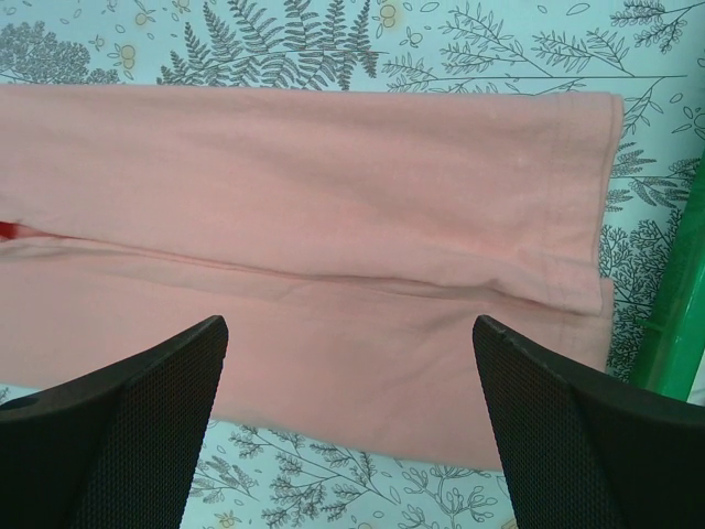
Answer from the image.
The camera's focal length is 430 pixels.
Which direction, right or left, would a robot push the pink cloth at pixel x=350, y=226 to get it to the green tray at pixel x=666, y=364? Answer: right
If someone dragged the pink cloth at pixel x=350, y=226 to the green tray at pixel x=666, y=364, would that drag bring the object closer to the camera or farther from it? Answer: closer
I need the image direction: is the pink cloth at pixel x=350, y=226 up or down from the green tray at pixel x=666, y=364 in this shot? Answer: up
